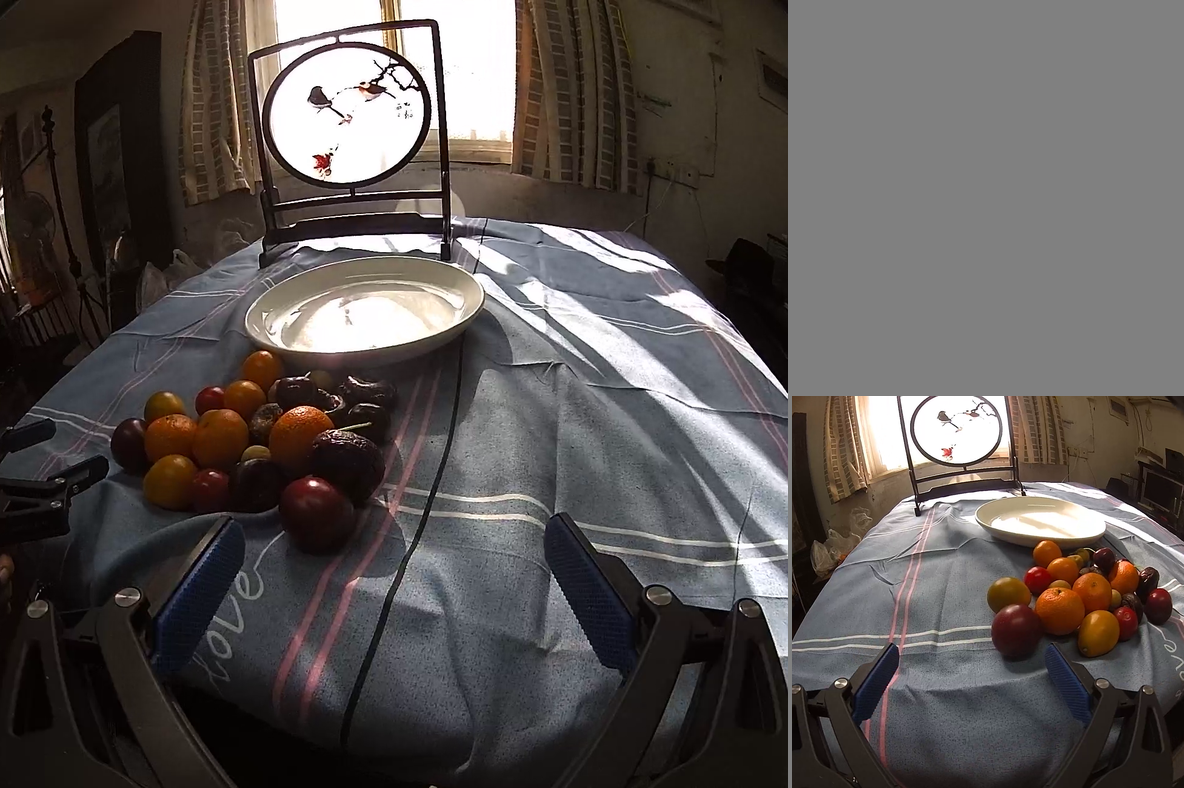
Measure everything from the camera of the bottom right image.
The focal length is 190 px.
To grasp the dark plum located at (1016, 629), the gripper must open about 40 millimeters.
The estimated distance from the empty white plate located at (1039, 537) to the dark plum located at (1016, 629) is 153 millimeters.
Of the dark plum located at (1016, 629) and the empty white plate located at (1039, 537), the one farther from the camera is the empty white plate.
